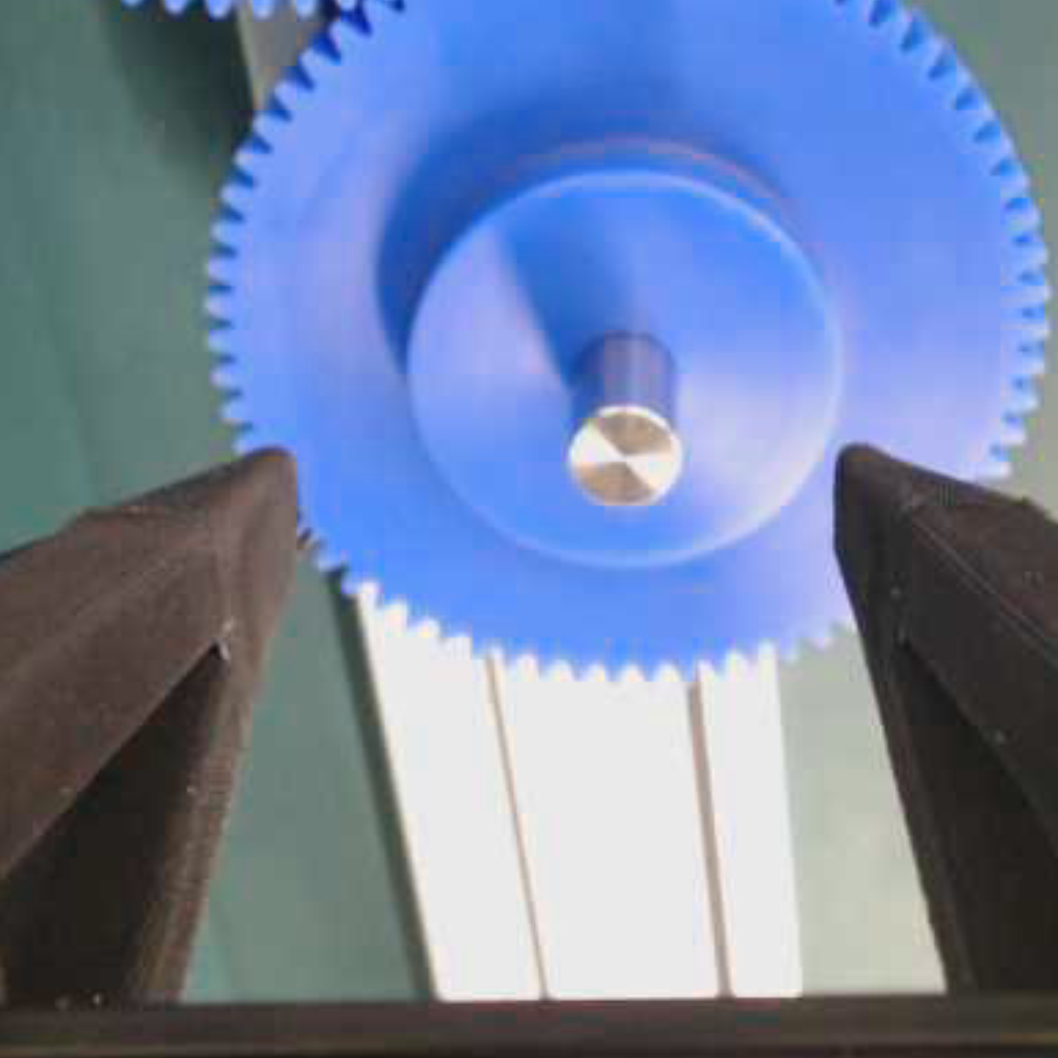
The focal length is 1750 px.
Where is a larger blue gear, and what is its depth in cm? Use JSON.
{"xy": [699, 141], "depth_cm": 19.7}
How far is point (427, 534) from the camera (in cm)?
21.8
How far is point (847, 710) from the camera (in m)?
0.300
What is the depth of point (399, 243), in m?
0.202
